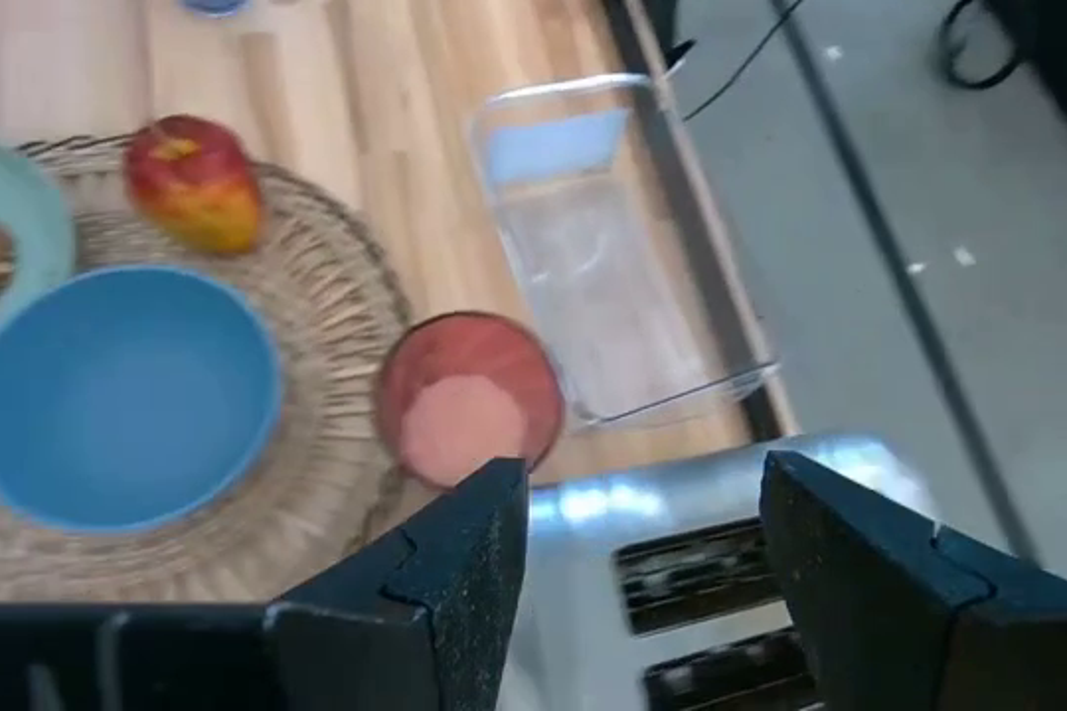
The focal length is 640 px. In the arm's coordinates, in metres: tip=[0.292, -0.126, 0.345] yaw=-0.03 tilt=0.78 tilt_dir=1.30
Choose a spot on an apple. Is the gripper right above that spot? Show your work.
Apple: at (186, 160)
Spot straight below the gripper: (487, 584)
Gap right in the image ~ -0.203 m
Gap up in the image ~ 0.232 m
Image right, in the arm's axes = (cos(yaw), sin(yaw)) = (cos(-0.03), sin(-0.03)) = (1.000, -0.030)
Image up, in the arm's axes = (-sin(yaw), cos(yaw)) = (0.030, 1.000)
Move = gap right * image right + gap up * image up = -0.203 * (1.000, -0.030) + 0.232 * (0.030, 1.000) = (-0.196, 0.238) m
Goal = tip + move = (0.292, -0.126) + (-0.196, 0.238) = (0.096, 0.112) m
Length of the move = sqrt((-0.196)**2 + 0.238**2) = 0.308 m
Lined up (within 0.02 m)? 0.308 >= 0.02, so no
